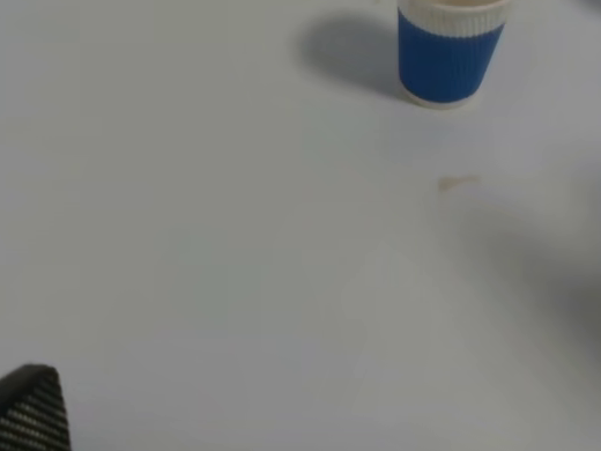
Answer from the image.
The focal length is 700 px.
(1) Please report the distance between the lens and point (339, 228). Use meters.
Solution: It's about 0.43 m away.
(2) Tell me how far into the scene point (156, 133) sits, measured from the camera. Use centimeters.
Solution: It's about 48 cm away.
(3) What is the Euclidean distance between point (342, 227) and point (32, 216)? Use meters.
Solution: I'd say 0.19 m.
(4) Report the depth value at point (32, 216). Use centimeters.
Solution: Somewhere near 44 cm.
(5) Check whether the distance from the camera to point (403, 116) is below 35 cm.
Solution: No
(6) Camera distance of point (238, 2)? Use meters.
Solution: Roughly 0.56 m from the viewpoint.
